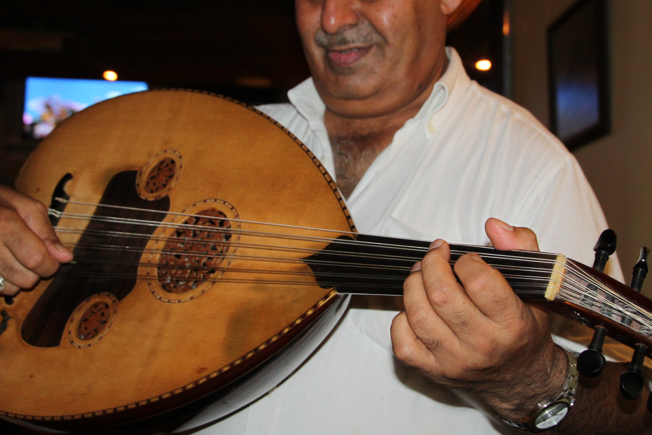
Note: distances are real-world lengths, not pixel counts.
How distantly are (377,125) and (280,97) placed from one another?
7.98m

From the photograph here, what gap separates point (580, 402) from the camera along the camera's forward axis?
1.17m

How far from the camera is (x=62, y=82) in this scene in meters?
9.12

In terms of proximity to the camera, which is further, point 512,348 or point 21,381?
point 21,381

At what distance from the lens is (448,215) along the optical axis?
4.61 ft

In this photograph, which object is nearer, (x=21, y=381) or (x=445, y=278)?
(x=445, y=278)

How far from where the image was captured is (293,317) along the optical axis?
46.7 inches

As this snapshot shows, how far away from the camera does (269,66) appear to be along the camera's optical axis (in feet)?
25.1

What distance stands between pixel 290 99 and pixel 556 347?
0.87m

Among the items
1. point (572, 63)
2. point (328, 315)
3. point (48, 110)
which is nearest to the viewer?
point (328, 315)

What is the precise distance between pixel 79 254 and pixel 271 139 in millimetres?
382

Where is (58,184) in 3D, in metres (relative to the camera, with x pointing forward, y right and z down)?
(1.61, -0.50, -0.06)

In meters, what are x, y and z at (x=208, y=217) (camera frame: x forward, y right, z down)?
(1.38, -0.19, 0.00)

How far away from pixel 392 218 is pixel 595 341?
1.59ft

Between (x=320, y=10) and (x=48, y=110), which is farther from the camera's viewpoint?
(x=48, y=110)

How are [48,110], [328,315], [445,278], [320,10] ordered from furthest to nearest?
[48,110]
[320,10]
[328,315]
[445,278]

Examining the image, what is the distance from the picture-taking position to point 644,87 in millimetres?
2492

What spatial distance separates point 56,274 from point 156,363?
1.12 feet

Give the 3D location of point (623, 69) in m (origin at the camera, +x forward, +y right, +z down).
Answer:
(2.65, 0.94, -0.47)

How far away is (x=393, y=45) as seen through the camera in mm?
1550

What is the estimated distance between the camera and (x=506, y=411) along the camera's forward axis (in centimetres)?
114

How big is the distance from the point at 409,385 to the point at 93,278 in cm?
54

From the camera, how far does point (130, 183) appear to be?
154 centimetres
